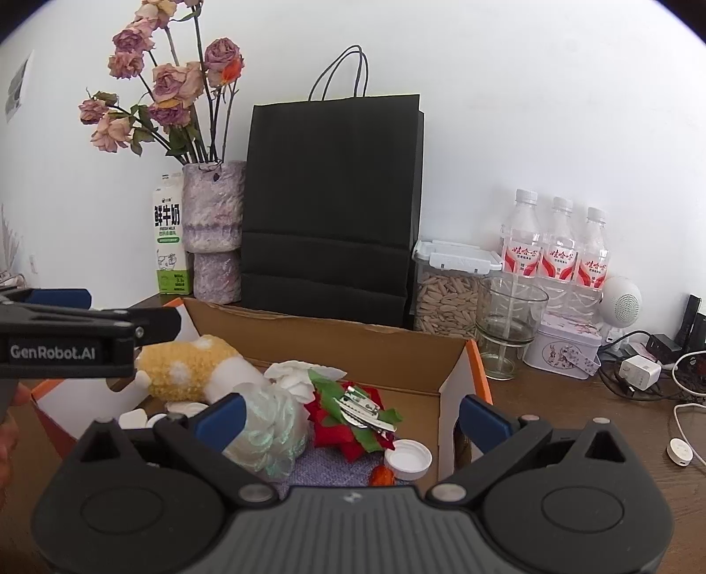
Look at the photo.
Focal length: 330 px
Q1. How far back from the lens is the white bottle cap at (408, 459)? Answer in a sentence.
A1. The range from the camera to the white bottle cap at (408, 459) is 189 mm.

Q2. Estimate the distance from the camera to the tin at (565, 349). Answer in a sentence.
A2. The z-distance from the camera to the tin at (565, 349) is 367 mm.

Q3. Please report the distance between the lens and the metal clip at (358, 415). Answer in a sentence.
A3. From the viewpoint of this photo, the metal clip at (358, 415) is 198 mm away.

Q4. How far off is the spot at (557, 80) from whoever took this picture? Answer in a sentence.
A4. The spot at (557, 80) appears at a camera distance of 342 mm.

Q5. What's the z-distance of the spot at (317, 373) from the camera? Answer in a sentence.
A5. Along the camera's viewing axis, the spot at (317, 373) is 225 mm out.

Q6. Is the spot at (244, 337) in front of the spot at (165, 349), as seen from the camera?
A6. No

